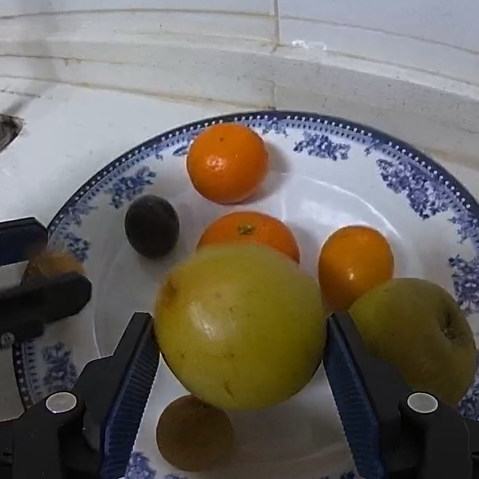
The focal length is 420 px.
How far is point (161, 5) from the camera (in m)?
0.259
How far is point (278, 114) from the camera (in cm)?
24.2
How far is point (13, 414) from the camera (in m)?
0.144
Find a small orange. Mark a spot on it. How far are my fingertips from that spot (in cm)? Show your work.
Where the fingertips would meet: at (244, 323), depth ≈ 12.9 cm
Small orange: at (228, 157), depth ≈ 19.4 cm
Forward = object depth - fingertip depth = 19.4 - 12.9 = 6.5 cm
Right of the fingertips ≈ -0.7 cm
Down from the fingertips ≈ -6.0 cm
Total distance = √(forward² + right² + down²) = √(6.5² + (-0.7)² + (-6.0)²) = 8.9 cm
